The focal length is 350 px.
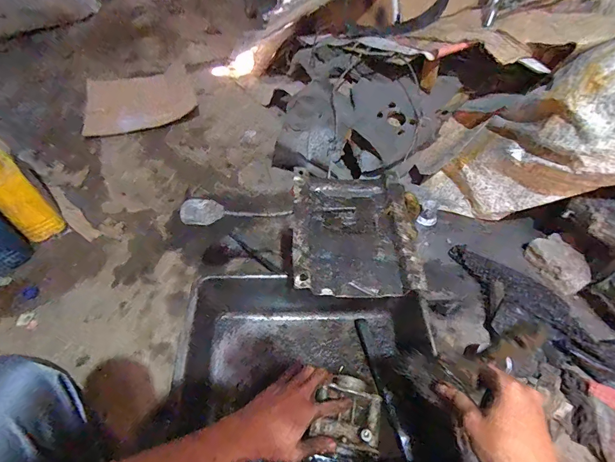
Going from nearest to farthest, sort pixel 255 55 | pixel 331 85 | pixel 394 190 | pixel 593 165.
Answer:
pixel 394 190
pixel 593 165
pixel 331 85
pixel 255 55

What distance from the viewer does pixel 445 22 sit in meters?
1.161

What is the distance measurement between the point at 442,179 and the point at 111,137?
1121 millimetres

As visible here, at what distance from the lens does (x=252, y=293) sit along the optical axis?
0.675m

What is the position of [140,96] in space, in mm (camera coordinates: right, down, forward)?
(-689, -556, 1452)

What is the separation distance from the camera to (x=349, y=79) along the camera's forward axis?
106.0 cm

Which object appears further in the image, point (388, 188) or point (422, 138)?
point (422, 138)

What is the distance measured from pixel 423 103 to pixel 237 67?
1005mm

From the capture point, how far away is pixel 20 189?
857 mm

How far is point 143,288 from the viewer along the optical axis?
881mm

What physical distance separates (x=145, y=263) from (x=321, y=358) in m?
0.553

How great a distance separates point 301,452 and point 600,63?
2.761ft

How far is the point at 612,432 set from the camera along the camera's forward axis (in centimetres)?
71.6

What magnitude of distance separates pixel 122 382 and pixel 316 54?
1.087 metres

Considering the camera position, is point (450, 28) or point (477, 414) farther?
point (450, 28)

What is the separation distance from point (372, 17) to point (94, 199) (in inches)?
41.86

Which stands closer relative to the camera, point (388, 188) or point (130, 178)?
point (388, 188)

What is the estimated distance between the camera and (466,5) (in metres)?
1.176

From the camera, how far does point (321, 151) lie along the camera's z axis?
1052mm

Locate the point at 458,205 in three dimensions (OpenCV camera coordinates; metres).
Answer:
(0.475, -0.081, 1.108)

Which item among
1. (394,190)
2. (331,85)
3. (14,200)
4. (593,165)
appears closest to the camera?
(394,190)

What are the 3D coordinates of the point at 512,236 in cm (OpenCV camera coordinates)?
(63.8, 1.8, 109.7)

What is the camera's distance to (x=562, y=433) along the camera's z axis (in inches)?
29.04
